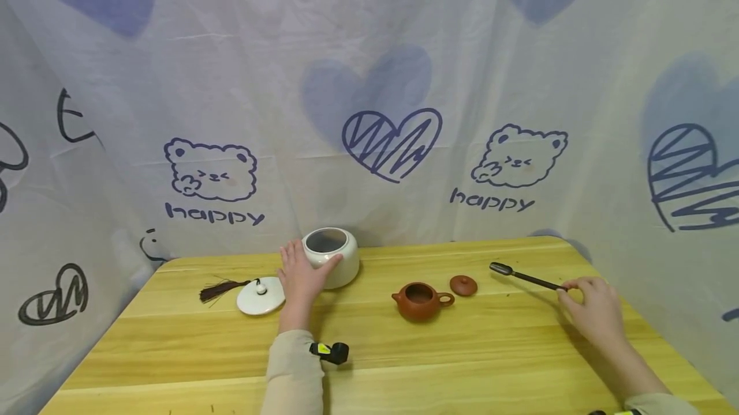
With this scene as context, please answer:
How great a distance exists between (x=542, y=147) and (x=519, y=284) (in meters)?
0.315

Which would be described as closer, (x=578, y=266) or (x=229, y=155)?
(x=229, y=155)

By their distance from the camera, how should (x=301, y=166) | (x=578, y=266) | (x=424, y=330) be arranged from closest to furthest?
(x=424, y=330) < (x=301, y=166) < (x=578, y=266)

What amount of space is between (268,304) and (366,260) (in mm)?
238

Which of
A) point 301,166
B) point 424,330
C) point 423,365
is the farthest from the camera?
point 301,166

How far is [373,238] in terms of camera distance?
71.5cm

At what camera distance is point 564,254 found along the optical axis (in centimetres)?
69.1

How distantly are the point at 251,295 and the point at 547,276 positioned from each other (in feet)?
2.048

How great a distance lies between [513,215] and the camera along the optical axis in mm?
697

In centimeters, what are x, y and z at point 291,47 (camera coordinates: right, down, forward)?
(-12.2, -26.8, 43.8)

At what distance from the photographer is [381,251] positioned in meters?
0.721

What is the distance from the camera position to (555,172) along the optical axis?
0.626 metres

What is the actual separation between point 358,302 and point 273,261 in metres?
0.245

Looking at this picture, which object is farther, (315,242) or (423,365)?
(315,242)

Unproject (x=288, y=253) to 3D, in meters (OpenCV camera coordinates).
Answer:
(-0.168, 0.103, 0.585)

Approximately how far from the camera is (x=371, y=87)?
0.484m

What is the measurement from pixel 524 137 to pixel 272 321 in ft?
2.072

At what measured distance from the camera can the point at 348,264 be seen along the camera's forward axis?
586 millimetres

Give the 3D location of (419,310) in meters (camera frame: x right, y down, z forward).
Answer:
(0.088, 0.209, 0.535)

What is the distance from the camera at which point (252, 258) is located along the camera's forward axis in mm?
711

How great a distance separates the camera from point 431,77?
48.8 cm

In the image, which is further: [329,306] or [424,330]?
[329,306]

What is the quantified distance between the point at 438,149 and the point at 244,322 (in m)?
0.532
